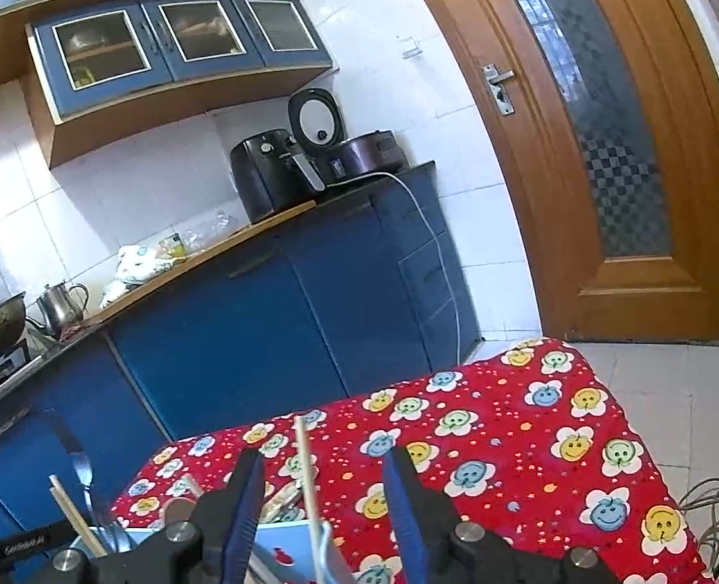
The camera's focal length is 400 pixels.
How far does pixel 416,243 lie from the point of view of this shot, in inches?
52.9 in
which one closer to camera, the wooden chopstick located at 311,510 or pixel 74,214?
The wooden chopstick located at 311,510
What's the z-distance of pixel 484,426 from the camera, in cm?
31.8 cm
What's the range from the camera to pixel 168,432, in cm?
69.2 cm
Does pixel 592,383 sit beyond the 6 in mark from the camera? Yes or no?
Yes
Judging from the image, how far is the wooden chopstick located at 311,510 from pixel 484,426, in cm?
21.4 cm
